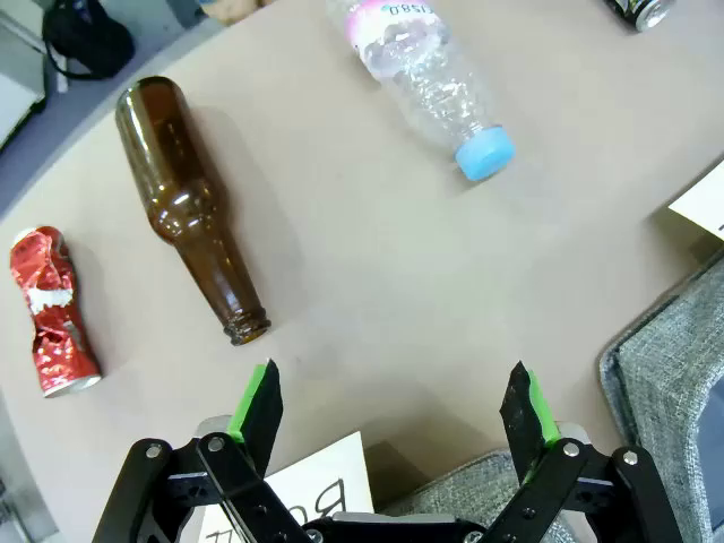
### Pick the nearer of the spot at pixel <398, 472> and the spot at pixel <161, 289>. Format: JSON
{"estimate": "spot at pixel <398, 472>"}

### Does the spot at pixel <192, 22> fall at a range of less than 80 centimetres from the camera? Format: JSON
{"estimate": false}

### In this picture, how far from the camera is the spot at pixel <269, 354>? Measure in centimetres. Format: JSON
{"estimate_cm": 25.1}

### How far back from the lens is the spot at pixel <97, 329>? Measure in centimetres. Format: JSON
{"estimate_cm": 27.6}

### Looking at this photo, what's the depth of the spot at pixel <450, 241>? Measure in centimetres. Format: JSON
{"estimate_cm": 24.0}

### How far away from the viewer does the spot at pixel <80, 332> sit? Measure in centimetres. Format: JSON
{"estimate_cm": 26.2}

